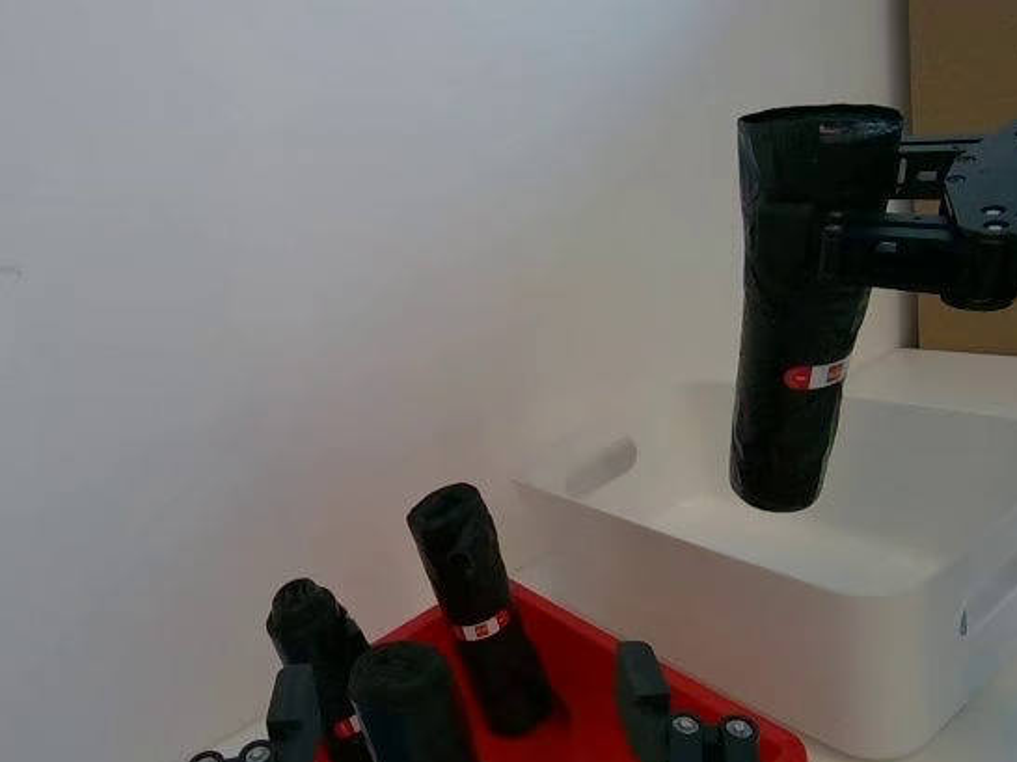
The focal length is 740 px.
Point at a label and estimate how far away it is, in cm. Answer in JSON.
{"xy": [798, 377], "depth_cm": 26.6}
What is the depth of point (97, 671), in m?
0.483
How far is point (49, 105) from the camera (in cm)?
41.5
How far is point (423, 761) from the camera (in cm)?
27.9
